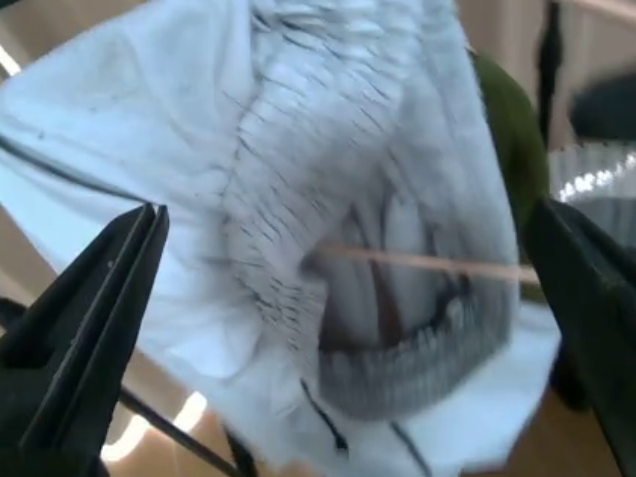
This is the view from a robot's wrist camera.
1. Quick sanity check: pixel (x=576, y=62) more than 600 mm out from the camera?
yes
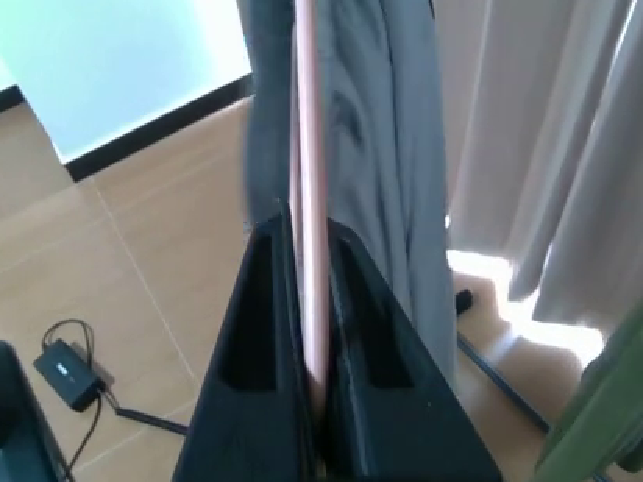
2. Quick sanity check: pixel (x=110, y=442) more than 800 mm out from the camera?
yes
